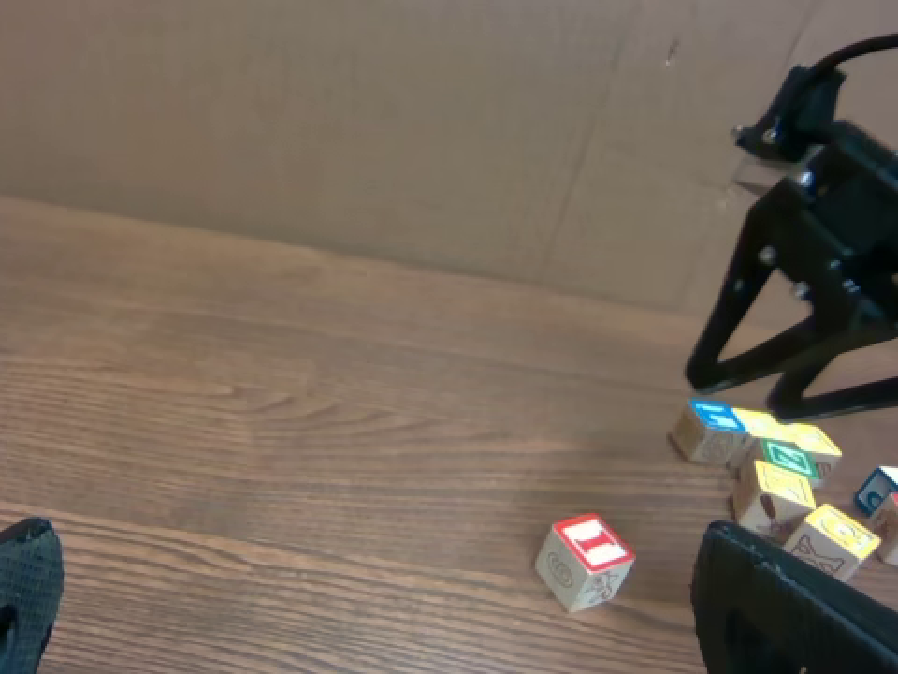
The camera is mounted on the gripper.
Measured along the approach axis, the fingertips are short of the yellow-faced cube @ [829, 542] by seventeen centimetres.
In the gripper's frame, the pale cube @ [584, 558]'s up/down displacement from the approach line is fourteen centimetres down.
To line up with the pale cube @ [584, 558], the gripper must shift right.
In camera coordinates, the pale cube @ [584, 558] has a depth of twenty-eight centimetres.
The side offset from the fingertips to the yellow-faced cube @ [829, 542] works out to twenty-five centimetres right.
